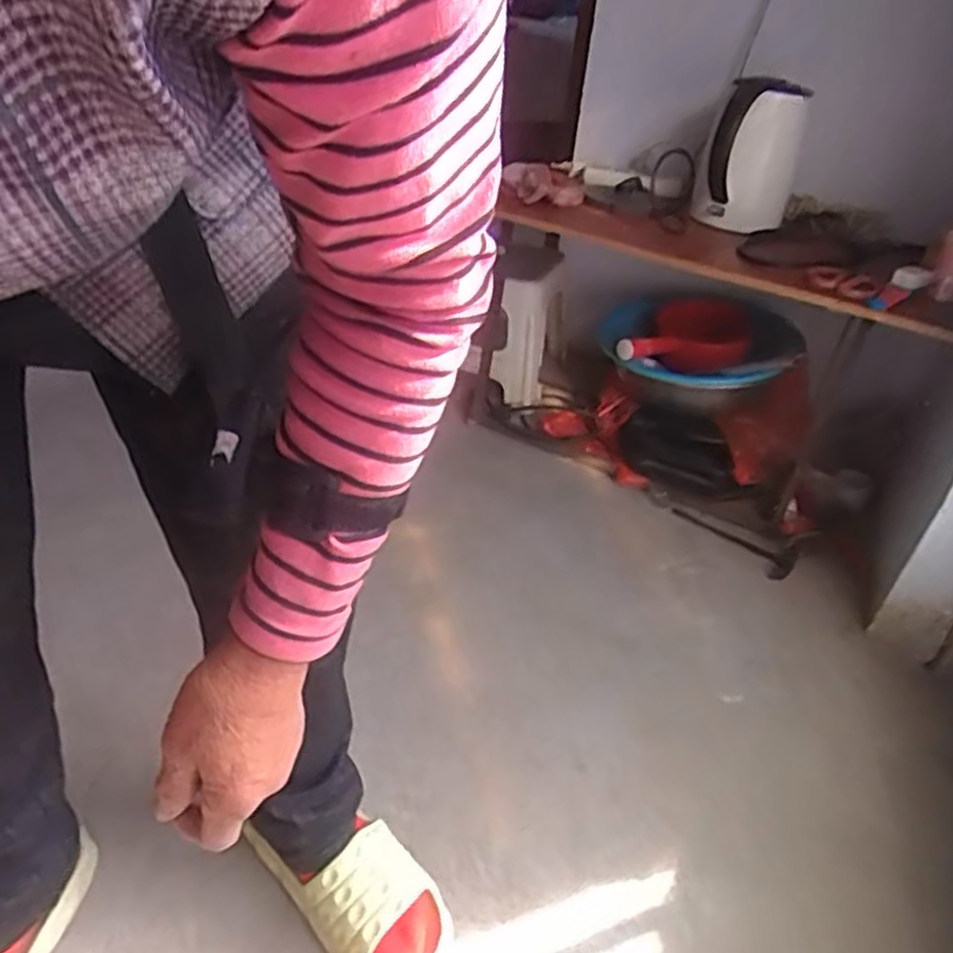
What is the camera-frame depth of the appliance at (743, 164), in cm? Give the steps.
Edge pixels: (769, 76), (731, 233)
True size across the view ≈ 25.9 cm
Size in the image = √((769 - 731)² + (233 - 76)²) = 162 px
Focal length ≈ 780 px
Distance = focal length × true size / size in the image = 780 × 25.9 / 162 = 124.7 cm
